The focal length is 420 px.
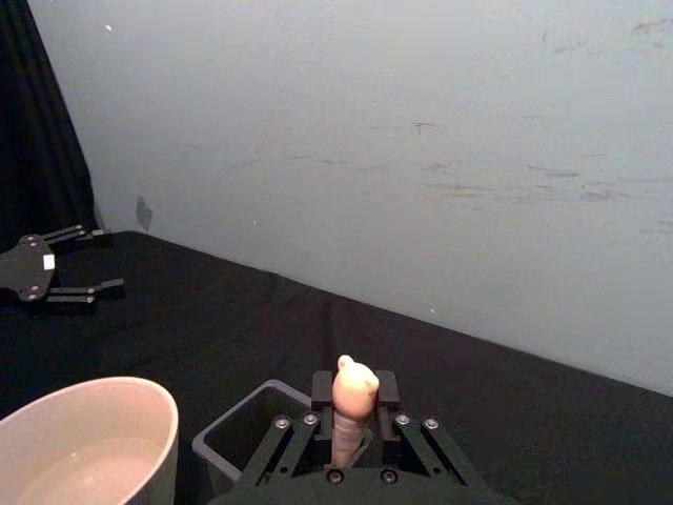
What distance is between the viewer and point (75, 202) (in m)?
0.915

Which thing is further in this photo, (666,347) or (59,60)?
(59,60)

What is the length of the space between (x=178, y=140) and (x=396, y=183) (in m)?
0.402

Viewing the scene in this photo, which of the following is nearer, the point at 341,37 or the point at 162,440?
the point at 162,440

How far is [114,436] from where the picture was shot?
0.306m

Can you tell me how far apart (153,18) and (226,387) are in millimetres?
533

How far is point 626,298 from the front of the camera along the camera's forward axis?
1.140 feet

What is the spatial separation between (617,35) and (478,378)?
29.6cm

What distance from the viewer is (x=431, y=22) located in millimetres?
365

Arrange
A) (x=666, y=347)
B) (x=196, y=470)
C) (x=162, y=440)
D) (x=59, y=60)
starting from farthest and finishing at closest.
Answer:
(x=59, y=60) > (x=666, y=347) > (x=196, y=470) > (x=162, y=440)

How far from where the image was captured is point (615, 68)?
29.8 centimetres

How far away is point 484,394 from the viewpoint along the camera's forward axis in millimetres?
372

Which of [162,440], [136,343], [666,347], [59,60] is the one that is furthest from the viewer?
[59,60]

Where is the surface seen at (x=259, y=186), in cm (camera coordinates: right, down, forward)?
(-10.6, -9.3, 58.6)

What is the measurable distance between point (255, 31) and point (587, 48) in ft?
1.166

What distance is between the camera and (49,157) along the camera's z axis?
0.859 metres

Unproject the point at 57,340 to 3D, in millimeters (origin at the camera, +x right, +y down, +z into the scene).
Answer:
(-333, 106, 495)

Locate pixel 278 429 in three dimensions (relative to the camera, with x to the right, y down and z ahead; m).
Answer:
(-0.018, 0.056, 0.130)

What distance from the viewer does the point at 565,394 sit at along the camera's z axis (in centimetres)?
36.0

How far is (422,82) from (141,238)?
2.121ft

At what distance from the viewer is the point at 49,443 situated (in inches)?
11.41

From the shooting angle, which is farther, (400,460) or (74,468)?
(74,468)

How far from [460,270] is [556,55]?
0.699 ft
